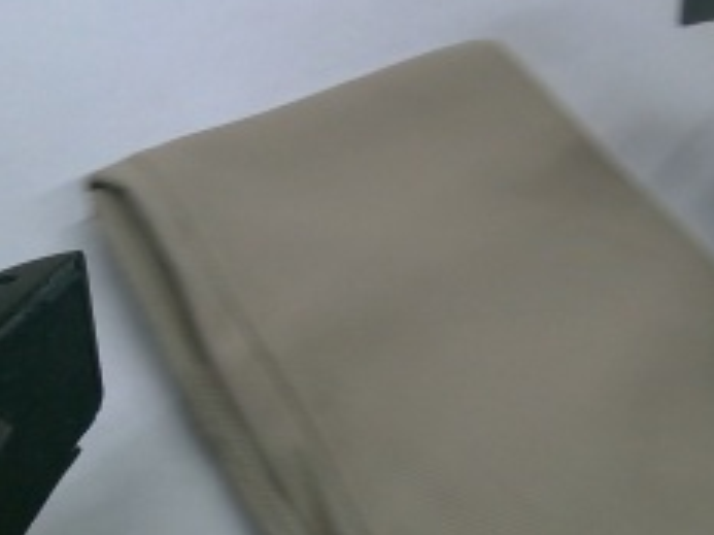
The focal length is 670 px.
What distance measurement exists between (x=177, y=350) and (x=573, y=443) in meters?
0.101

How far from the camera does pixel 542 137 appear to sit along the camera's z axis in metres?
0.248

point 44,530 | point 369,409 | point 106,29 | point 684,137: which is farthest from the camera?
point 684,137

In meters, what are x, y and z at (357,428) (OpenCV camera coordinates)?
(0.000, 0.037, 0.154)

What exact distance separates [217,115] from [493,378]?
11.0 centimetres

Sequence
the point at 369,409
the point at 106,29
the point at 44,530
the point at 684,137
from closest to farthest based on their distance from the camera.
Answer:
the point at 44,530 → the point at 369,409 → the point at 106,29 → the point at 684,137

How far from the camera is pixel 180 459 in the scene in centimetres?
13.7

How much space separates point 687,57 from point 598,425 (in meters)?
0.239

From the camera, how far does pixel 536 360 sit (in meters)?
0.183

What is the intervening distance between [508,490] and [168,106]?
0.139m

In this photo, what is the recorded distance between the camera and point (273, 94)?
0.214 metres

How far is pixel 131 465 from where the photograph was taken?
133 millimetres

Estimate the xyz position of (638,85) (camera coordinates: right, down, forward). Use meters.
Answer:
(0.127, -0.082, 0.301)

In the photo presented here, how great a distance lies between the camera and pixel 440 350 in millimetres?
174

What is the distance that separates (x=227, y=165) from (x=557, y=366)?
0.352 ft

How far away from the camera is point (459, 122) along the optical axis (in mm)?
236

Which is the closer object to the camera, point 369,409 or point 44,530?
point 44,530

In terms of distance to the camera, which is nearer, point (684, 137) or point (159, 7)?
point (159, 7)

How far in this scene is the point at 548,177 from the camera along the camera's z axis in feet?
0.773

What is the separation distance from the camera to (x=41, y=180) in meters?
0.166

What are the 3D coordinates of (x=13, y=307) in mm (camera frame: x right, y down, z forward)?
(-38, 4, 73)

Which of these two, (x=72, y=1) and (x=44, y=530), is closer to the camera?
(x=44, y=530)

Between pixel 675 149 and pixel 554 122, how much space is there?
0.062m
